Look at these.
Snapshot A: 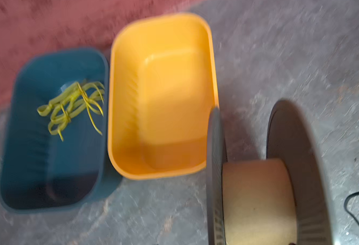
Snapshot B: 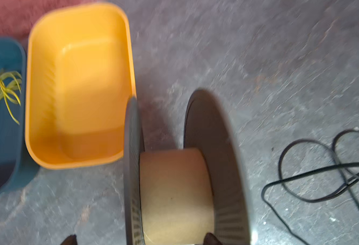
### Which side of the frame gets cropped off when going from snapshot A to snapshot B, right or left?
left

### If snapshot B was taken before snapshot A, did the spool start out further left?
yes

